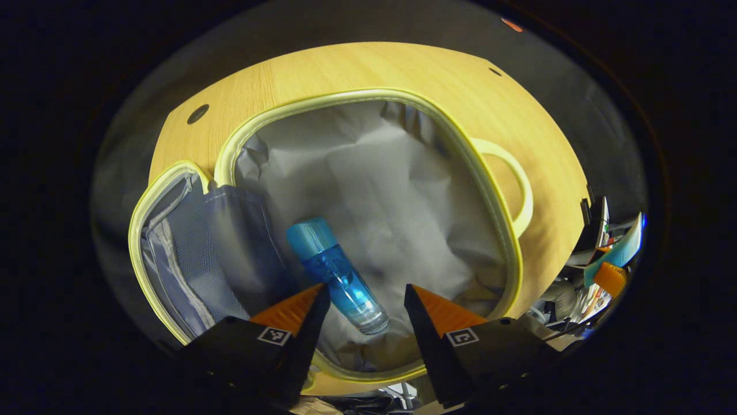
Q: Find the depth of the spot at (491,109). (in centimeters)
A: ~28.1cm
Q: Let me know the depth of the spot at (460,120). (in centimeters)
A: ~25.7cm
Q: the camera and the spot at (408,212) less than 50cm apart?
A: yes
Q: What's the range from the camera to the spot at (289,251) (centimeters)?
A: ~17.6cm
